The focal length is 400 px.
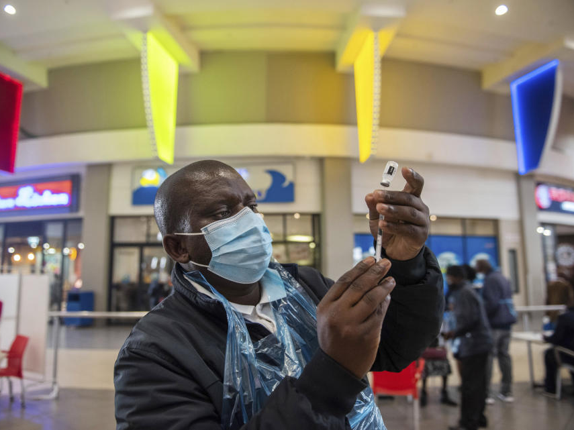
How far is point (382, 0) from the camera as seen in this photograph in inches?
317

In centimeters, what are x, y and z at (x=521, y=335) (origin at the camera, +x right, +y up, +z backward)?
(342, -177, -589)

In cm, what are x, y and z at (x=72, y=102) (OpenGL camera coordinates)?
(-609, 317, -1101)

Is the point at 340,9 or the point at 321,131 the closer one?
the point at 340,9

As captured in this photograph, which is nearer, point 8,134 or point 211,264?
point 211,264

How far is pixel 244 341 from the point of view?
1016 millimetres

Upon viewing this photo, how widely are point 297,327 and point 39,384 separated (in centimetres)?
602

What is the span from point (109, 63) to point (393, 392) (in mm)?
10947

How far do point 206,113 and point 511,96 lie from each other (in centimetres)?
817

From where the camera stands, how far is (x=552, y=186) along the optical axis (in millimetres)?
12670

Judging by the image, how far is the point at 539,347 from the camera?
7.99m

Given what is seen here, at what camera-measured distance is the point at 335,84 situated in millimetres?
10515

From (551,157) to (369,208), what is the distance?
1365 centimetres

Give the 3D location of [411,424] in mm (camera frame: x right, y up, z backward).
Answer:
(1313, -2219, -4231)

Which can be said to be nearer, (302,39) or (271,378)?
(271,378)

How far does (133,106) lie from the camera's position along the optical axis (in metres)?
10.6

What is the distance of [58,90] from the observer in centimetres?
1113

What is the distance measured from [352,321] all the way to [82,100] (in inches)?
483

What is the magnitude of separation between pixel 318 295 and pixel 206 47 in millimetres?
10437

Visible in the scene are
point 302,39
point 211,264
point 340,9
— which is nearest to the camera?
point 211,264

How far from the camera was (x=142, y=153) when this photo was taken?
10237 mm

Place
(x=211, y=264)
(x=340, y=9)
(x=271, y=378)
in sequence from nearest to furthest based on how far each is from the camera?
(x=271, y=378) → (x=211, y=264) → (x=340, y=9)

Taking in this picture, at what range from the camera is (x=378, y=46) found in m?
8.43
